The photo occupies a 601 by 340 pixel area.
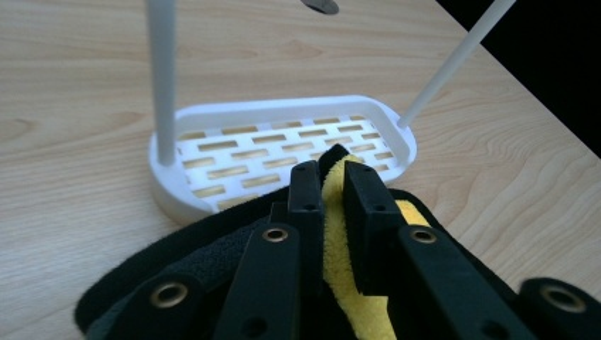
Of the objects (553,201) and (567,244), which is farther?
(553,201)

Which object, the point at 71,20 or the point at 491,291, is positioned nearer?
the point at 491,291

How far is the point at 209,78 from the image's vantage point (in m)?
0.216

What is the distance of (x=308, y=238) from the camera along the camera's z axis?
75 mm

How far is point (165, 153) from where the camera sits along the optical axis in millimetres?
131

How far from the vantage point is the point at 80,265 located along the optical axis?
128mm

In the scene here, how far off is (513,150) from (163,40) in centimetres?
32.5

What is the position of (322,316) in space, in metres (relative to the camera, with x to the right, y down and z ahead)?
(0.006, 0.038, 0.079)

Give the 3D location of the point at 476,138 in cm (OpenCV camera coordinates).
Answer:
(16.8, -3.0, 28.8)

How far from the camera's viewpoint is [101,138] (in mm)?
163

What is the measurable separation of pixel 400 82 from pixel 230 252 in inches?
10.51

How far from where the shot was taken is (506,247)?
218 millimetres

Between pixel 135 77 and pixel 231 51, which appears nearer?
pixel 135 77

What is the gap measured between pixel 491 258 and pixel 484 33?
144 mm

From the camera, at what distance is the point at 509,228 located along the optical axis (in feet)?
0.752

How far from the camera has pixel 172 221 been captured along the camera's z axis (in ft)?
0.496

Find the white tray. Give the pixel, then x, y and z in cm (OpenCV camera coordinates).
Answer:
[284, 145], at (-0.9, -1.5, 18.7)
